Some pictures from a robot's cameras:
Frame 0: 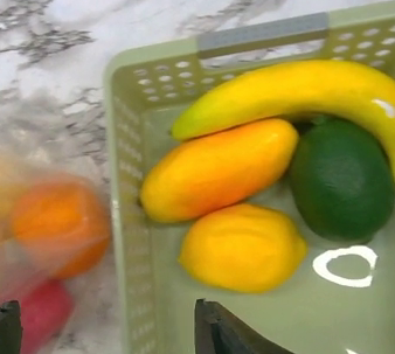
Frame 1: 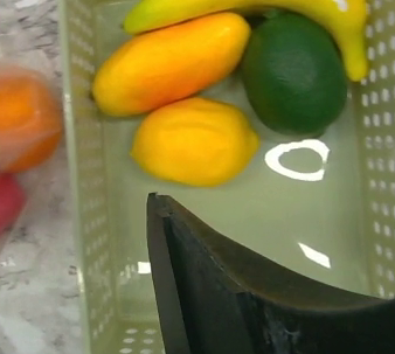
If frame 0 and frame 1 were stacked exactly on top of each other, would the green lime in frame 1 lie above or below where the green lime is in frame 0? above
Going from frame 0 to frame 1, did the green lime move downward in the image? no
